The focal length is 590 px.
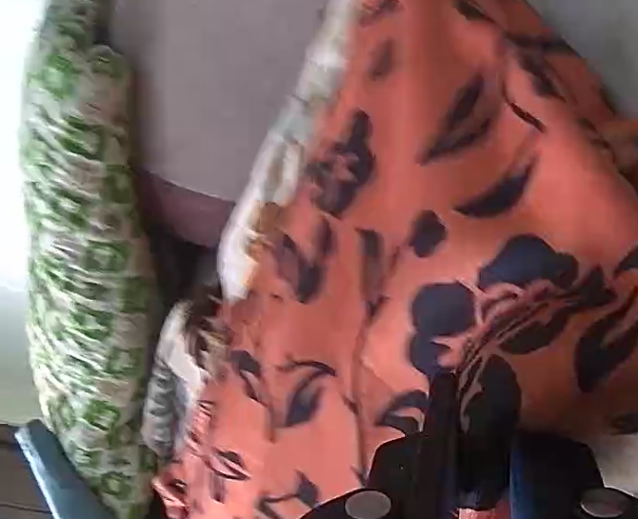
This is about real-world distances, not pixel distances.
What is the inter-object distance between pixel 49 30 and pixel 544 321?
1.695 feet

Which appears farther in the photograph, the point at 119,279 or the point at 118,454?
the point at 118,454

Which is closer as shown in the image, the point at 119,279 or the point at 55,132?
the point at 55,132

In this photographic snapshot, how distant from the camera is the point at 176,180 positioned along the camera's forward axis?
0.56 meters

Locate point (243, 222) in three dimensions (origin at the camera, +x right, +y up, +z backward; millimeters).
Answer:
(-64, 30, -492)

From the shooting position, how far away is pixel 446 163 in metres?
0.14

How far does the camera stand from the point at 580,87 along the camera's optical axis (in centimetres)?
13.5

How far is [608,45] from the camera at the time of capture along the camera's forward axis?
154 millimetres

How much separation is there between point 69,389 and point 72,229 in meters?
0.21

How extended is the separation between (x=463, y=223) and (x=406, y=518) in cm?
7.3

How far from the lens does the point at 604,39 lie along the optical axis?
155 millimetres

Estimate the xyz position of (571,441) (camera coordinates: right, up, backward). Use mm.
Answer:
(44, -34, -95)

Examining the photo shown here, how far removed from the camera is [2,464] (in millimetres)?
1159

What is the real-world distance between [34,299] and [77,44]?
0.972 feet

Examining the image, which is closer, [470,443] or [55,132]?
[470,443]

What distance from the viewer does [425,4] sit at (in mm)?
163

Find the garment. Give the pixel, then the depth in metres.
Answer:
[467,233], 0.131 metres

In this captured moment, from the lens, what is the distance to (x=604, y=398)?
0.312ft
